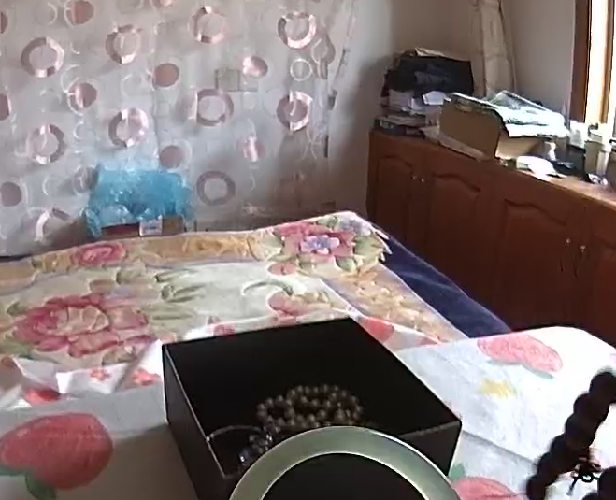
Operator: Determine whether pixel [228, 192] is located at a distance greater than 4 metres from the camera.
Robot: no
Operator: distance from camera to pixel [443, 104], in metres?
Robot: 2.004 metres
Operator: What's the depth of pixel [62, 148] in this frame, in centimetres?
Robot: 193.9 centimetres
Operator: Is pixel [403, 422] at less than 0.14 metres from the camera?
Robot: no
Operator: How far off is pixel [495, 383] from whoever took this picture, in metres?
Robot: 0.420 metres
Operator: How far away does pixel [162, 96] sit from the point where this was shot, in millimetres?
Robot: 2058 millimetres
